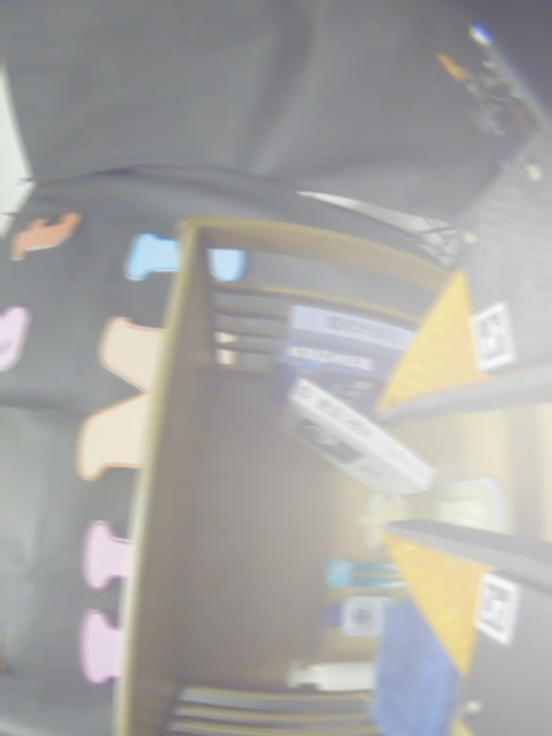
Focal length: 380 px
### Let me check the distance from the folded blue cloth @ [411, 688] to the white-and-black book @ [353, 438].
31.6 centimeters

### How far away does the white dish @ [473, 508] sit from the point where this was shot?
30.9 centimeters

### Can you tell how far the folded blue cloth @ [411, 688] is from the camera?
27.7 centimeters

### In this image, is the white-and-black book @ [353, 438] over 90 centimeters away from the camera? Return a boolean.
false

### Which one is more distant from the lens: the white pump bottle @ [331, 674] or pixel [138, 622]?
the white pump bottle @ [331, 674]

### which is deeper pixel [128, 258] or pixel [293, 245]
pixel [128, 258]

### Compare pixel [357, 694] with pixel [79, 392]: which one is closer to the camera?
pixel [357, 694]

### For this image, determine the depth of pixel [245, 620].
50.0 centimeters

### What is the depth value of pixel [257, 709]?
36.5 centimeters

